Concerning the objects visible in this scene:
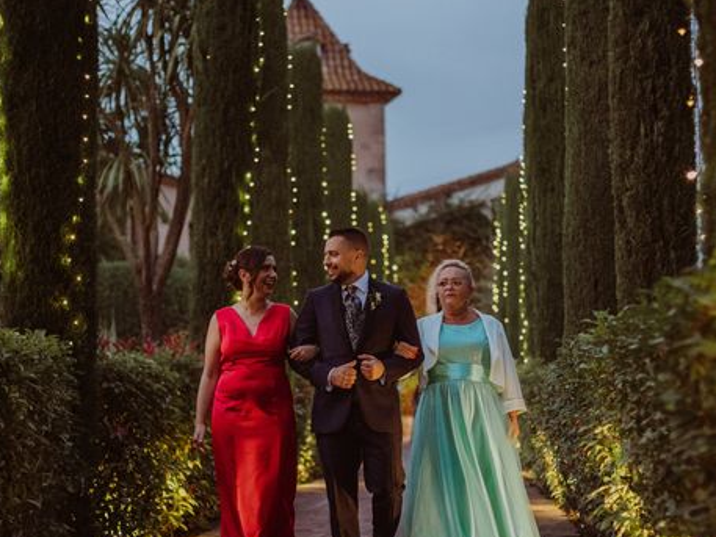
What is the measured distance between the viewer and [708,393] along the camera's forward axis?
4.35m

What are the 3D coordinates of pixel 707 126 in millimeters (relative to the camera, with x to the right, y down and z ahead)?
(1283, -523, 4965)

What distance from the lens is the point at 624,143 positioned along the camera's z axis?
932 centimetres

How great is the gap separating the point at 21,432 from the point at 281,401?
1.54 meters

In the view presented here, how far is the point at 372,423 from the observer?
745 cm

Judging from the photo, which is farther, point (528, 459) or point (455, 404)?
point (528, 459)

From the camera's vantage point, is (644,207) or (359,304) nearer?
(359,304)

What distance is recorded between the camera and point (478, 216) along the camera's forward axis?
49.0 meters

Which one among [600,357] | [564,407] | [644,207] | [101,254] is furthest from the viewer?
[101,254]

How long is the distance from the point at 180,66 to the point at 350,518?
20656 mm

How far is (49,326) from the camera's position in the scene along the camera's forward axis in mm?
8675

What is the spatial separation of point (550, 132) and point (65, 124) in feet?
38.9

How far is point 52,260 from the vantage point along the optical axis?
8758 millimetres

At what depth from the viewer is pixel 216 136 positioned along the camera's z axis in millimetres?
14213

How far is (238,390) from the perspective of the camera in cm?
787

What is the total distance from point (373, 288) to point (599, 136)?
18.7 feet

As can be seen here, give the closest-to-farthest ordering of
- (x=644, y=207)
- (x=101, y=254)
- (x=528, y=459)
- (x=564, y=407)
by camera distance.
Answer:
1. (x=644, y=207)
2. (x=564, y=407)
3. (x=528, y=459)
4. (x=101, y=254)

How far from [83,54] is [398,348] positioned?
3.19m

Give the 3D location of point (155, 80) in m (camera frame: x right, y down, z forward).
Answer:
(-4.14, -3.85, 27.79)

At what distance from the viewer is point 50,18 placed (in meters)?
8.89

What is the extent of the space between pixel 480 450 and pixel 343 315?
1.21 m

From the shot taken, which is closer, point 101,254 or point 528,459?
point 528,459

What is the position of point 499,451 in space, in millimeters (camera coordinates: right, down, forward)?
(833, 1082, 7931)
